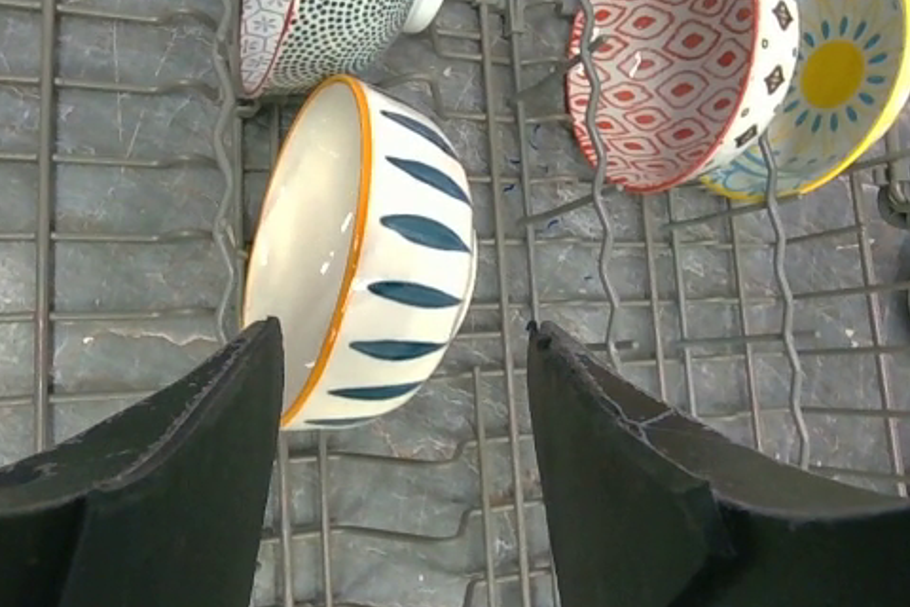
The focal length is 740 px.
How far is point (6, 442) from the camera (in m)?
0.25
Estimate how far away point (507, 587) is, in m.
0.31
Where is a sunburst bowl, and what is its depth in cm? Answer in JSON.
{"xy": [857, 61], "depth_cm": 33.4}
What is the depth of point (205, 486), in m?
0.09
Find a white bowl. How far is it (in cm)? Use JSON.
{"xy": [364, 245], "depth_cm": 18.5}
